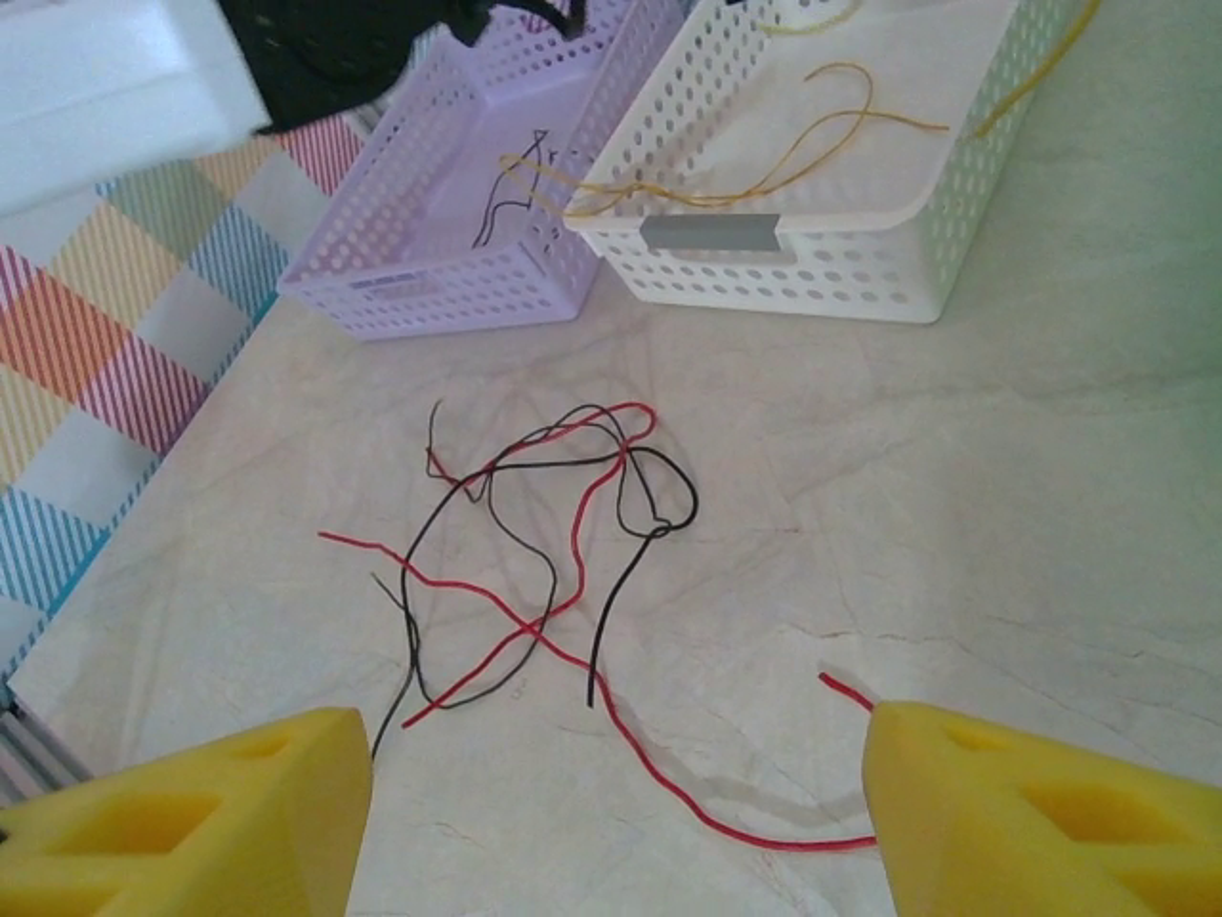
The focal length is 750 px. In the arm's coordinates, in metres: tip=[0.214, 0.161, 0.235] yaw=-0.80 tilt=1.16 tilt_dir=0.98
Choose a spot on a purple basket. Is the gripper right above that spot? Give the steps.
Purple basket: pixel (422, 268)
Where the gripper would land: below the picture
Error right in the picture: about -0.203 m
Error up in the picture: about 0.371 m
Picture right, in the arm's axes = (cos(yaw), sin(yaw)) = (cos(-0.80), sin(-0.80)) = (0.697, -0.717)
Picture up, in the arm's axes = (-sin(yaw), cos(yaw)) = (0.717, 0.697)
Move = error right * picture right + error up * picture up = -0.203 * (0.697, -0.717) + 0.371 * (0.717, 0.697) = (0.125, 0.404) m
New position = tip + move = (0.214, 0.161) + (0.125, 0.404) = (0.339, 0.565) m
Distance to move = sqrt(0.125^2 + 0.404^2) = 0.423 m
Lined up (within 0.02 m)? 0.423 >= 0.02, so no
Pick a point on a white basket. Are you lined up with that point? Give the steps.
White basket: pixel (867, 239)
Where the gripper would land: below the picture
Error right in the picture: about 0.055 m
Error up in the picture: about 0.246 m
Picture right, in the arm's axes = (cos(yaw), sin(yaw)) = (cos(-0.80), sin(-0.80)) = (0.697, -0.717)
Picture up, in the arm's axes = (-sin(yaw), cos(yaw)) = (0.717, 0.697)
Move = error right * picture right + error up * picture up = 0.055 * (0.697, -0.717) + 0.246 * (0.717, 0.697) = (0.215, 0.132) m
New position = tip + move = (0.214, 0.161) + (0.215, 0.132) = (0.429, 0.293) m
Distance to move = sqrt(0.215^2 + 0.132^2) = 0.252 m
Lined up (within 0.02 m)? 0.252 >= 0.02, so no
